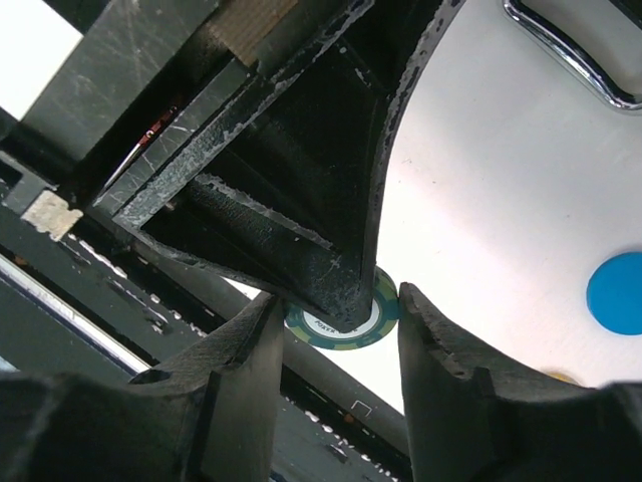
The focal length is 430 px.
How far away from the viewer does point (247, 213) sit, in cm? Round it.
11 cm

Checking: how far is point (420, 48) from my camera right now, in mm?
78 mm

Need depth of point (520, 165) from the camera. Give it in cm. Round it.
24 cm

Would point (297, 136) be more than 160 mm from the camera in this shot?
No

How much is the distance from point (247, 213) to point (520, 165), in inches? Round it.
7 in

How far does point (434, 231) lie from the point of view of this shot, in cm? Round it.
25 cm

